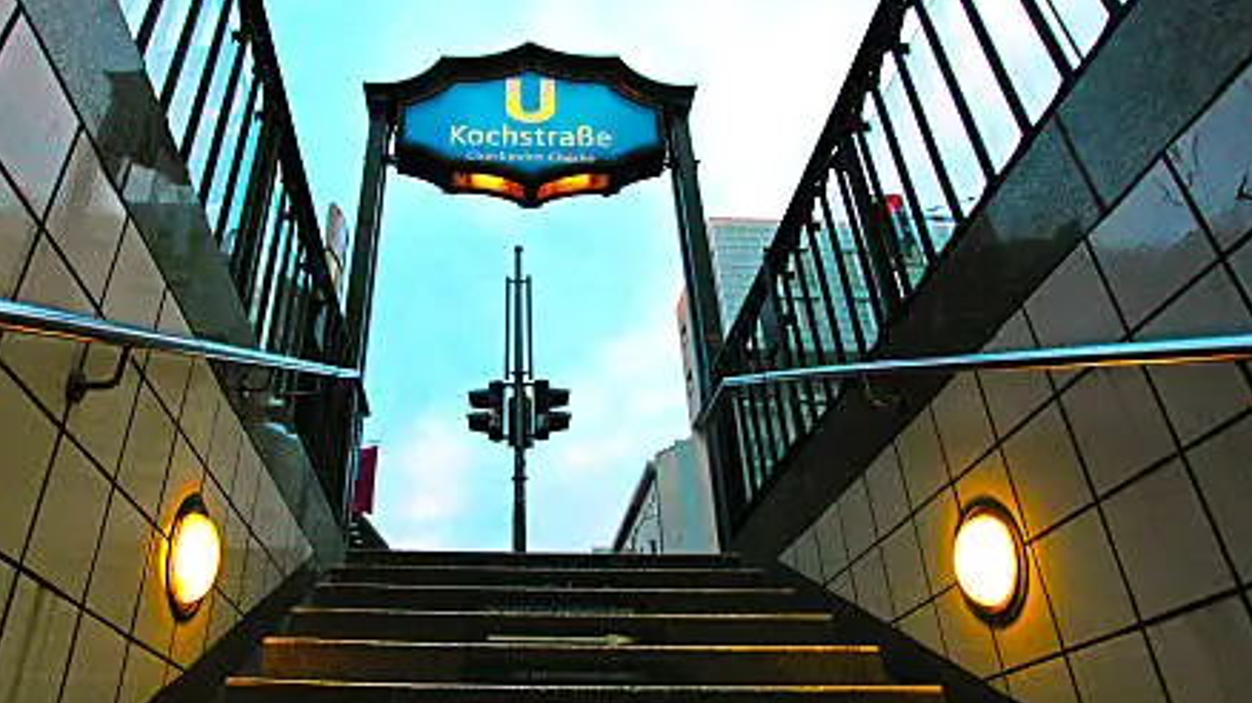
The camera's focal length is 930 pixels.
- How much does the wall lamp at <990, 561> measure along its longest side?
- 0.29 m
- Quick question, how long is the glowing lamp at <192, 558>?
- 0.29 m
